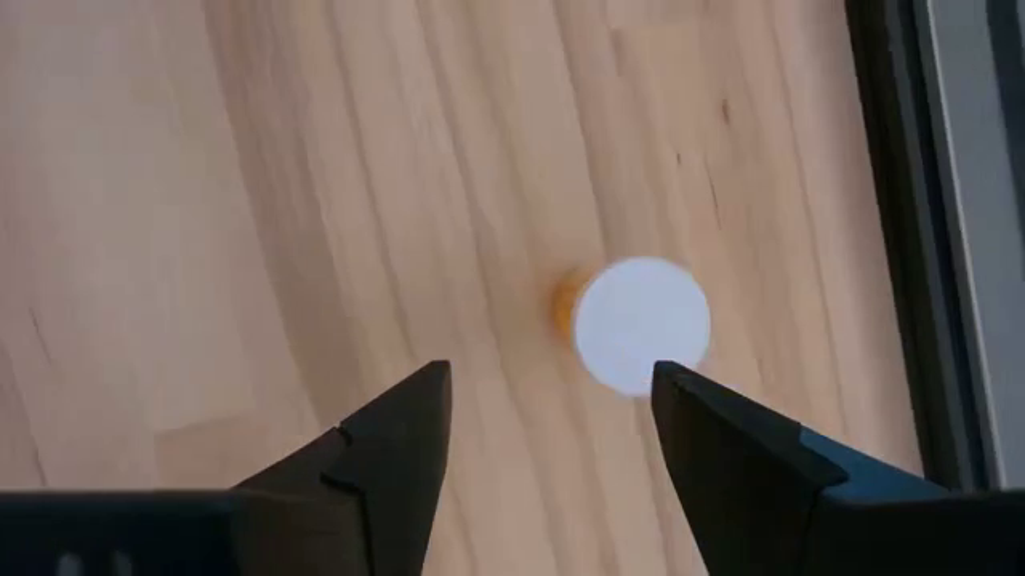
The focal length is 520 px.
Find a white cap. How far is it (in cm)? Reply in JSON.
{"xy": [643, 322], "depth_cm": 16.9}
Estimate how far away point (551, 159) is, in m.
0.229
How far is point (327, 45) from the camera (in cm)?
21.7
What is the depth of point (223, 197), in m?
0.217
